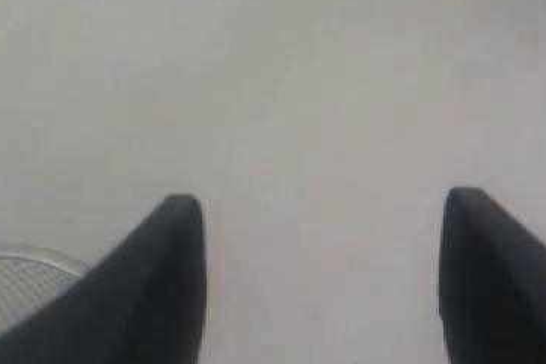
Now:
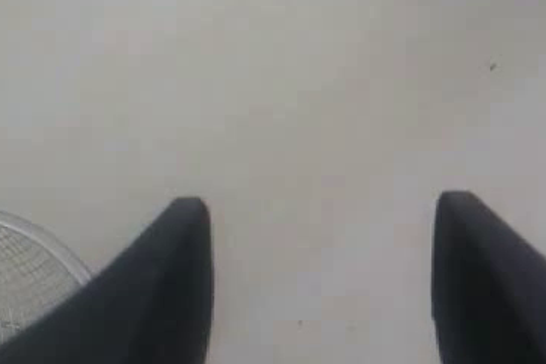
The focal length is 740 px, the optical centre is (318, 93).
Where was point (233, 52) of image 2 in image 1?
[282, 77]
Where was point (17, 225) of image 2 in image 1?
[68, 264]
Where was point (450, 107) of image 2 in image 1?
[512, 132]
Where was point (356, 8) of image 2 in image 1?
[409, 29]
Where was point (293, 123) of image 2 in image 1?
[346, 150]
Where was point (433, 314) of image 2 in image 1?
on the gripper
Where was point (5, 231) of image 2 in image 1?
[56, 270]
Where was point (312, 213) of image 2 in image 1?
[369, 246]
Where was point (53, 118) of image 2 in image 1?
[102, 149]
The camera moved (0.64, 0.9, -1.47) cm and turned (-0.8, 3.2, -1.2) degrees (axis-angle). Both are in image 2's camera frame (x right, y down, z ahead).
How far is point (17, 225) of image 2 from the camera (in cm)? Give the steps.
Match in image 1: (68, 264)
Lens distortion: small
With the camera's turn undone = (68, 264) rotated by (0.8, -3.2, 1.2) degrees = (18, 251)
Disparity in y = 251 − 225 = 26 px
Pixels from centre = 251 − 93 = 158 px
Depth = (focal length × move down − pixels from centre × move ahead) ÷ disparity = (740 × 0.9 − 158 × (-1.47)) ÷ 26 = (666 − (-232.26)) ÷ 26 = 898.26 ÷ 26 = 34.5 cm
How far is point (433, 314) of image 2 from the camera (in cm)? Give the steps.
Match in image 1: it moves with the camera, so can't triangulate
Depth by eye ≈ 10.5 cm
